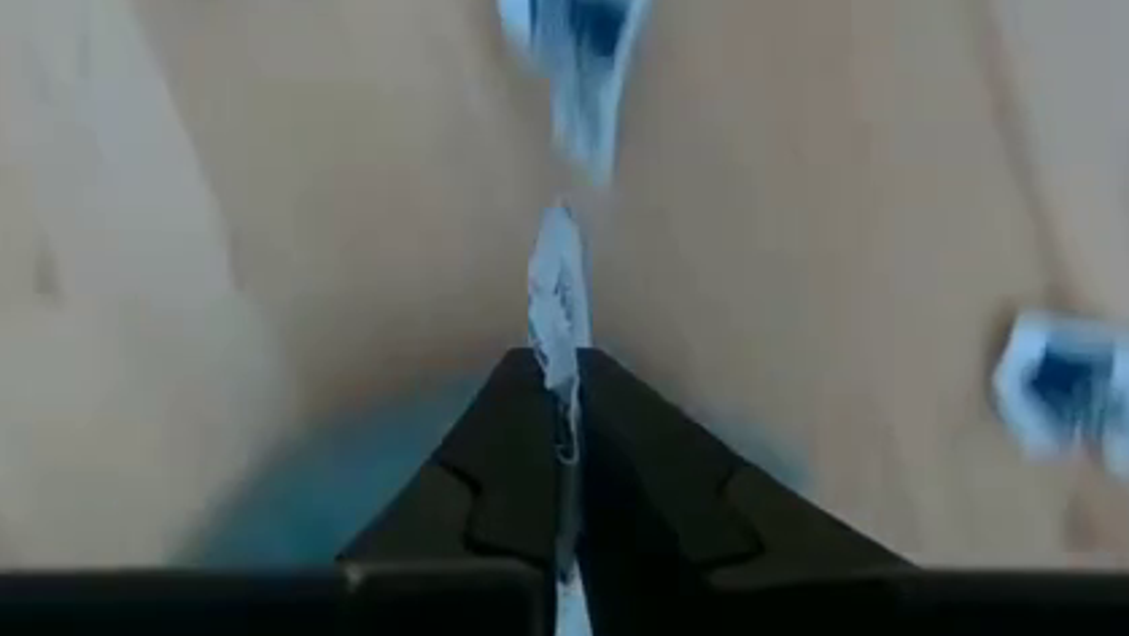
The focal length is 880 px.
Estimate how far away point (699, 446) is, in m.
0.078
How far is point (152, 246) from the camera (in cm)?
22.2
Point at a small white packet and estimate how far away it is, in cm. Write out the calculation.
Location: (1095, 378)
Edges: (1087, 439), (1106, 325)
Apparent span = √((1106 − 1087)² + (439 − 325)²) = 116 px
True span ≈ 3.0 cm
Depth = focal length × true span ÷ apparent span = 880 × 3.0 ÷ 116 = 22.8 cm
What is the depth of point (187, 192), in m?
0.218
